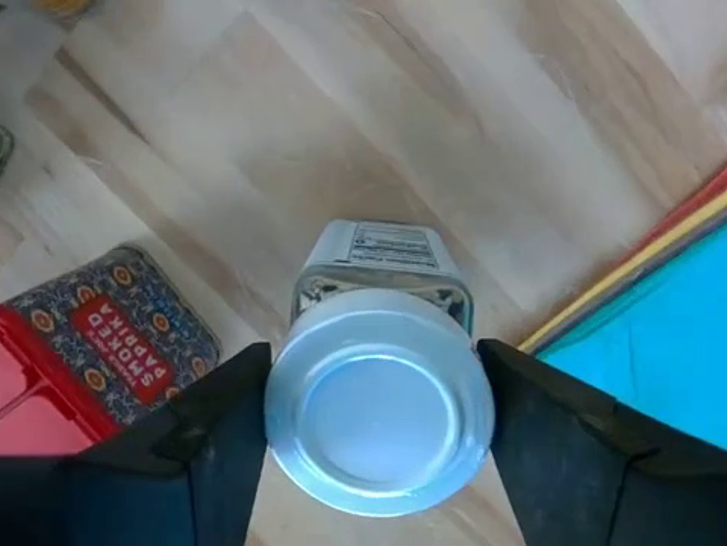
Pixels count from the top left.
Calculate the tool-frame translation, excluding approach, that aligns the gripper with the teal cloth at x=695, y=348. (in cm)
12.0 cm to the right, then 2.8 cm down

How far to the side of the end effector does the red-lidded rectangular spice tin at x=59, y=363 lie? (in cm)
8.5 cm to the left

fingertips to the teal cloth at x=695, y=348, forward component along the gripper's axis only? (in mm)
roughly 59 mm

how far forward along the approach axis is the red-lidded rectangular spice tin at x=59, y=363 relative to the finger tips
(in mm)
roughly 21 mm

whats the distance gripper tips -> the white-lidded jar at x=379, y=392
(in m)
roughly 0.024 m

